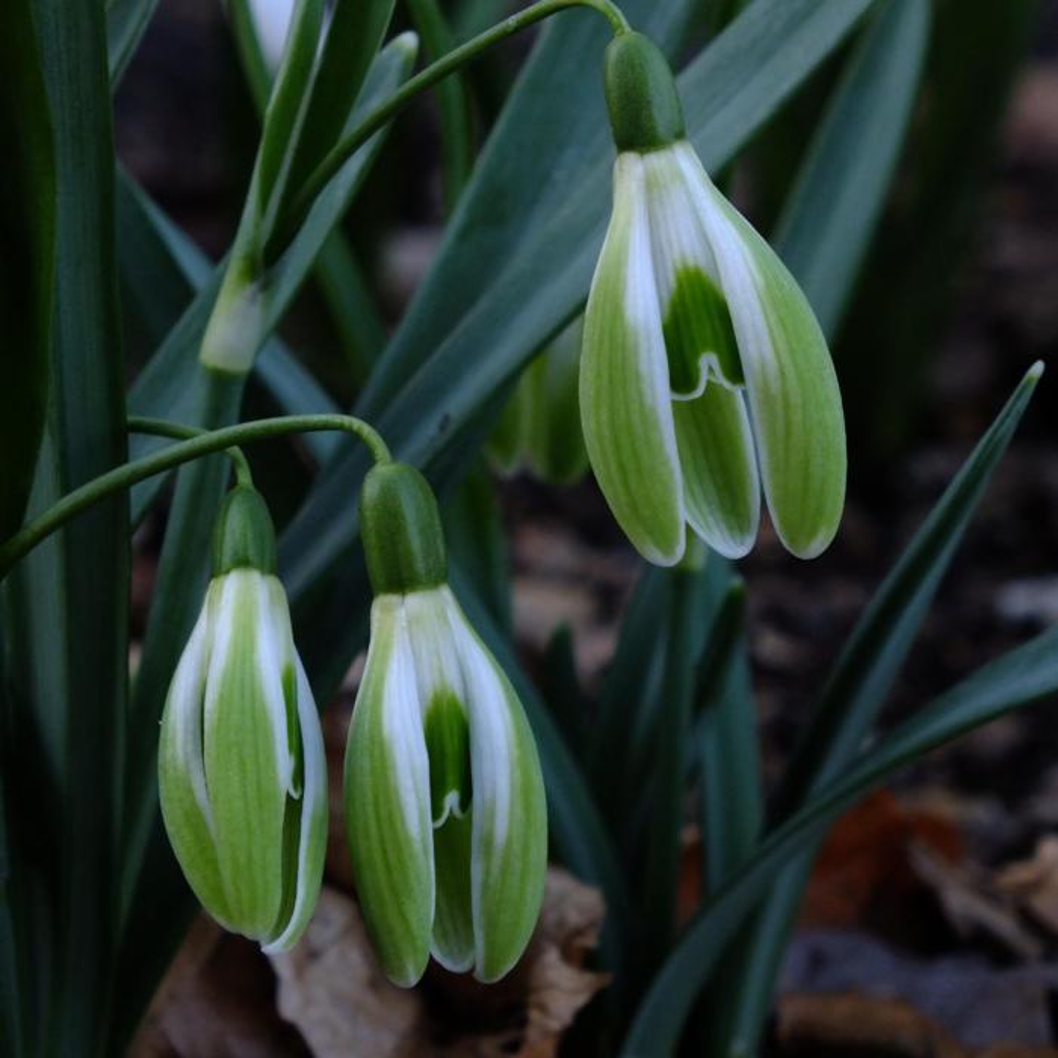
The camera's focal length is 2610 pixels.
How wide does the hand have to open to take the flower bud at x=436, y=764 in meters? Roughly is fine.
Around 0.01 m
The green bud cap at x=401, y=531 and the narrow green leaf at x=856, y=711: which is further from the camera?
The narrow green leaf
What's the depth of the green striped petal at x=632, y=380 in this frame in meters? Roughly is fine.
Around 0.15 m
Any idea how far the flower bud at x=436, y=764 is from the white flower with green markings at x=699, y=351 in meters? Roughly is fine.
Around 0.03 m
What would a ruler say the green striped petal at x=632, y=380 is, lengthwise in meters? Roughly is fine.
Around 0.02 m
